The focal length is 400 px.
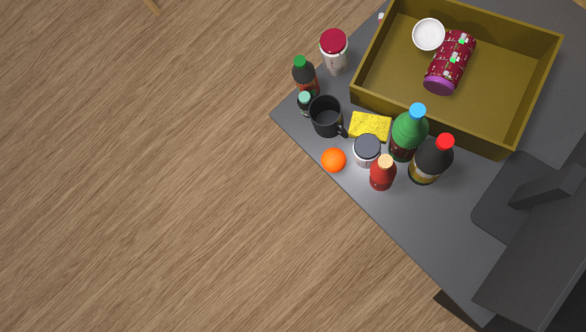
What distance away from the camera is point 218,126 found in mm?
1885

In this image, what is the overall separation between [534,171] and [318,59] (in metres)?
1.129

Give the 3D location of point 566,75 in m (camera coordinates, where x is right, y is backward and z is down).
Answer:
(0.691, -1.016, -0.228)

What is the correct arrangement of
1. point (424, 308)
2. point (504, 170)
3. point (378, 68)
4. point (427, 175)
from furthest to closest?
1. point (424, 308)
2. point (378, 68)
3. point (504, 170)
4. point (427, 175)

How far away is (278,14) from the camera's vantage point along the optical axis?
1.949 m

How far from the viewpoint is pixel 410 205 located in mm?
1018

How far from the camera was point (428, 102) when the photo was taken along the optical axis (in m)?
1.060

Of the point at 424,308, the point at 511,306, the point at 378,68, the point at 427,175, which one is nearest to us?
the point at 511,306

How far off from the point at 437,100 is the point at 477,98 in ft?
0.325

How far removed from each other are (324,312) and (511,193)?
3.079ft

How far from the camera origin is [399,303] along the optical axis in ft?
5.235

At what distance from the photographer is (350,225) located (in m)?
1.688

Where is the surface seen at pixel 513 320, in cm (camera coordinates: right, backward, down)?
(33.2, -60.3, 23.2)

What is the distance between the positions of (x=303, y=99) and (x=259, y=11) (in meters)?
1.137

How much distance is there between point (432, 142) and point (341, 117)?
266 mm

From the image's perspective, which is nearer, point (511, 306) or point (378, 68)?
point (511, 306)

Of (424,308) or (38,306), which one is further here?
(38,306)

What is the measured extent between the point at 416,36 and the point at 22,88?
2058mm

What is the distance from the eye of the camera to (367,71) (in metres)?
1.093

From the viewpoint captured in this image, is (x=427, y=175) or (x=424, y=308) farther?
(x=424, y=308)

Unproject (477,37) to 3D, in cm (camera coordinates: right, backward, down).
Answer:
(48.8, -106.1, -34.0)

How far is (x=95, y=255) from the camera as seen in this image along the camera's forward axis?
1.860 m

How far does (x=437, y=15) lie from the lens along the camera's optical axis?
105.7 centimetres
